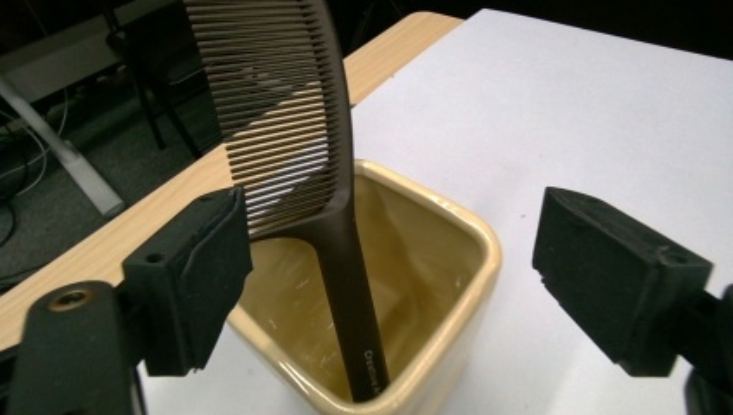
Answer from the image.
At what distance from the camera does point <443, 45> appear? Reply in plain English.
Point <443, 45> has a depth from the camera of 425 mm.
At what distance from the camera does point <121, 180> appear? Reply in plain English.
Point <121, 180> has a depth from the camera of 1281 mm.
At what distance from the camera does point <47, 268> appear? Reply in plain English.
Point <47, 268> has a depth from the camera of 299 mm.
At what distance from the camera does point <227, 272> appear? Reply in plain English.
Point <227, 272> has a depth from the camera of 84 mm.
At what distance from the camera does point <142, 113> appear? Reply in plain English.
Point <142, 113> has a depth from the camera of 1528 mm.
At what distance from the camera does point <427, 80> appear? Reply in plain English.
Point <427, 80> has a depth from the camera of 384 mm.
